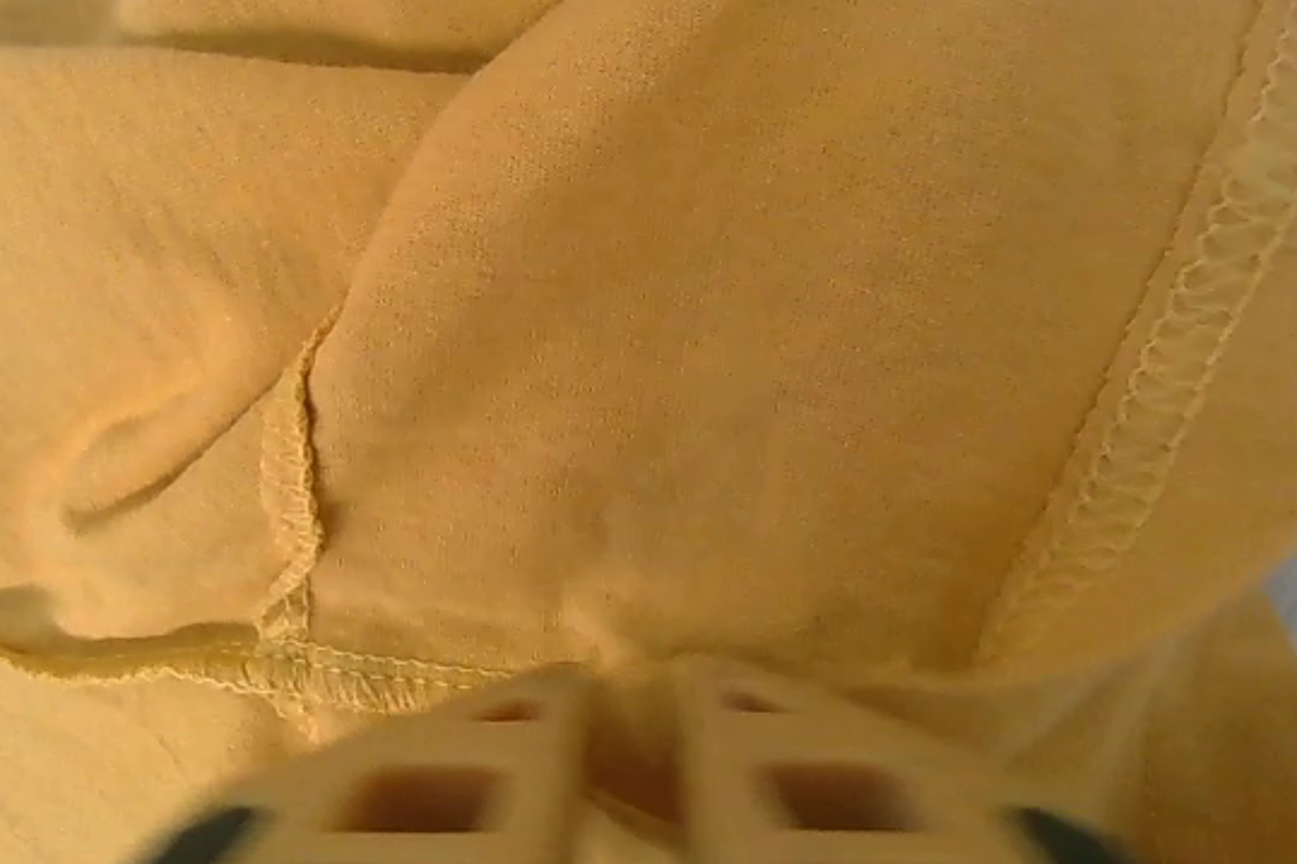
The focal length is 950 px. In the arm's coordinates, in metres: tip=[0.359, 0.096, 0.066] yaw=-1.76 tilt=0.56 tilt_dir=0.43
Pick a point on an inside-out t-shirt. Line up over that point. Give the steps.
Inside-out t-shirt: pixel (660, 270)
Spot straight below the gripper: (636, 701)
Error right in the image ≈ 0.001 m
Error up in the image ≈ 0.043 m
Image right, in the arm's axes = (cos(yaw), sin(yaw)) = (cos(-1.76), sin(-1.76)) = (-0.188, -0.982)
Image up, in the arm's axes = (-sin(yaw), cos(yaw)) = (0.982, -0.188)
Move = error right × image right + error up × image up = 0.001 × (-0.188, -0.982) + 0.043 × (0.982, -0.188) = (0.042, -0.009) m
Goal = tip + move = (0.359, 0.096) + (0.042, -0.009) = (0.401, 0.087) m
Length of the move = √(0.042² + (-0.009)²) = 0.043 m
Lined up to begin with (within 0.02 m)? 0.043 ≥ 0.02, so no
